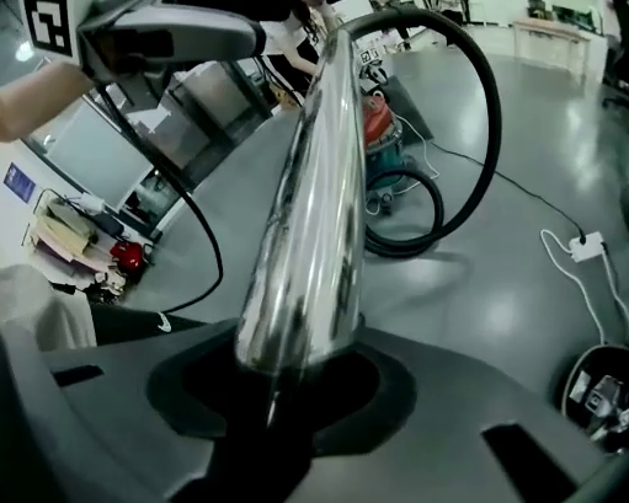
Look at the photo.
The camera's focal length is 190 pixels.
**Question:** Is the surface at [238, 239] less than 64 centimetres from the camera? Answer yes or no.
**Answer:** no

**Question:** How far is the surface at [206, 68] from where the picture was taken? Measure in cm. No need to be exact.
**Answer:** 147

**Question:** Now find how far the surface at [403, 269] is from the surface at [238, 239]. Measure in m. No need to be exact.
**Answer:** 1.09

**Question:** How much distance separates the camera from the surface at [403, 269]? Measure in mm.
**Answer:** 778

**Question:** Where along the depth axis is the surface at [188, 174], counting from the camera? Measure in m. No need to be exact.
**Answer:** 2.11

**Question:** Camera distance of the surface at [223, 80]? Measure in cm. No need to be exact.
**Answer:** 171

